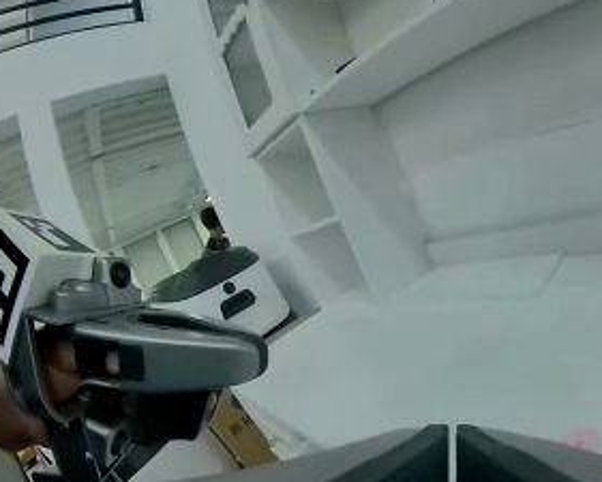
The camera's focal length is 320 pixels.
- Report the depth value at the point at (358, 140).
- 82.2 centimeters
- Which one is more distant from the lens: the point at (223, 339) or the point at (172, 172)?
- the point at (172, 172)
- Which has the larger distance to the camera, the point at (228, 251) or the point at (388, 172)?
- the point at (228, 251)
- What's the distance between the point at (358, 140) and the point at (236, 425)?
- 98.8 centimeters
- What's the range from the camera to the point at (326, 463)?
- 7.5 centimeters
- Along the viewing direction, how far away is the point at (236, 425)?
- 108.5 centimeters
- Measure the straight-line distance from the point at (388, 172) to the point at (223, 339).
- 76.1 centimeters
